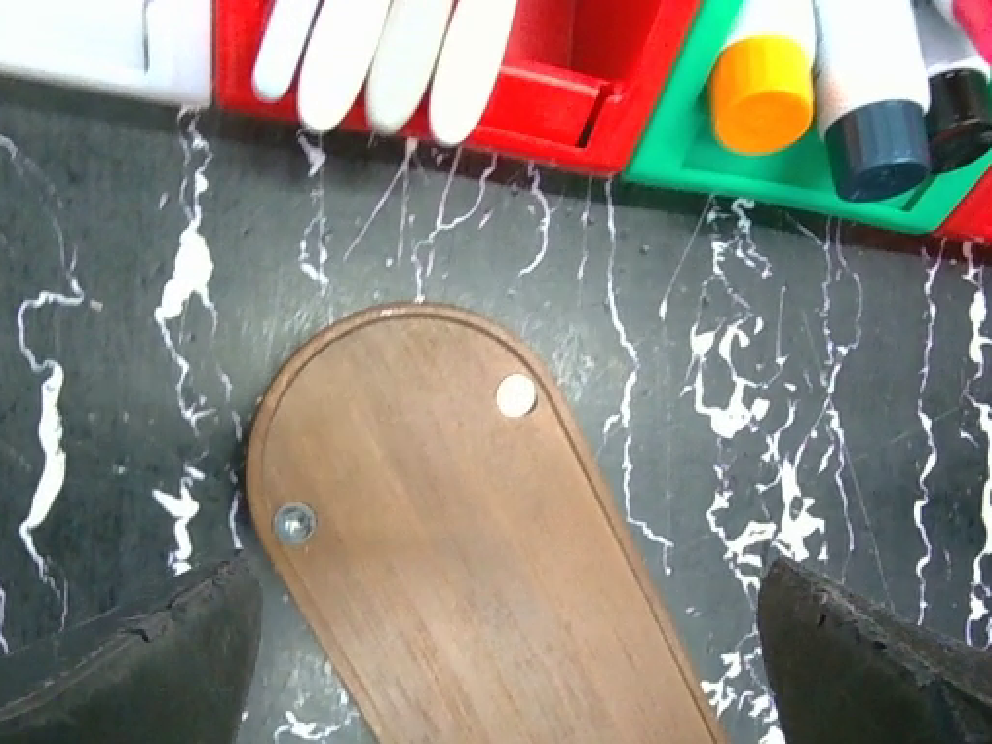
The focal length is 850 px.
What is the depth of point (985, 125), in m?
0.249
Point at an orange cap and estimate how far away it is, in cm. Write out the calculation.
Pixel: (763, 69)
Opposite edges: (710, 95), (811, 95)
Apparent size = 811 - 710 = 101 px
Real size ≈ 2.7 cm
Distance from the camera = focal length * real size / apparent size = 850 * 2.7 / 101 = 22.7 cm
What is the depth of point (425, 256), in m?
0.273
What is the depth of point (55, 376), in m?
0.243
